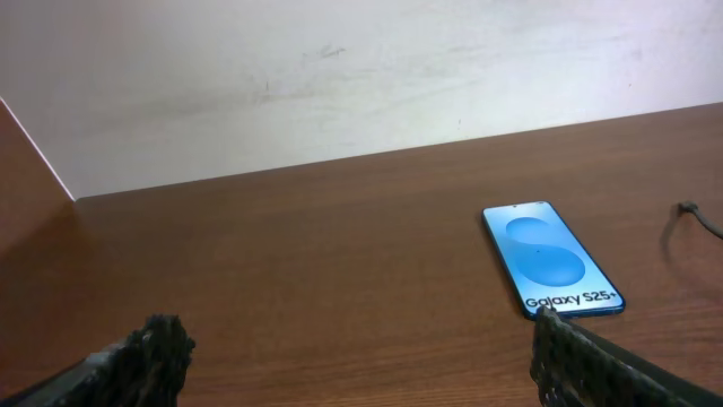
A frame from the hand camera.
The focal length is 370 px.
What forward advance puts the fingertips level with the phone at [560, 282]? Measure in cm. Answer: 17.8 centimetres
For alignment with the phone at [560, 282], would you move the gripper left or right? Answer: Right
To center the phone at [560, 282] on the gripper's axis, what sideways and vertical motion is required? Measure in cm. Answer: 16.8 centimetres right / 12.2 centimetres down
